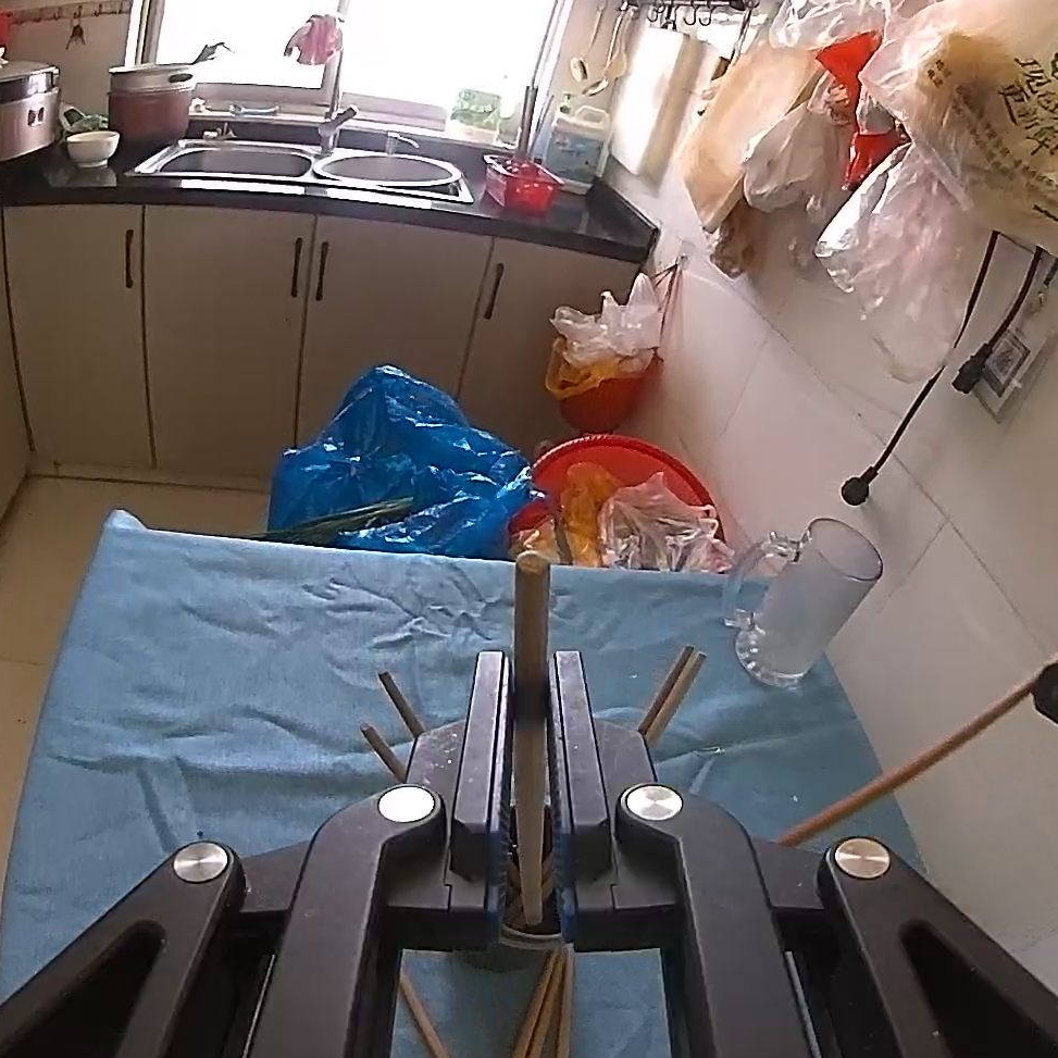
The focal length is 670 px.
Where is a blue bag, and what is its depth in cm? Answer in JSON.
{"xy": [403, 459], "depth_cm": 89.8}
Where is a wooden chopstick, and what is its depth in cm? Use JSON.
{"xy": [532, 610], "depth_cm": 12.5}
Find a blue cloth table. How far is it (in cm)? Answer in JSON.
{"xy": [210, 642], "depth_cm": 46.7}
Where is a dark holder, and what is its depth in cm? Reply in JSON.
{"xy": [532, 936], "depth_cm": 28.2}
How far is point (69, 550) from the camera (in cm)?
128.1
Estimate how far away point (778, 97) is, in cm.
80.7
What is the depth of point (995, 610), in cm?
56.0
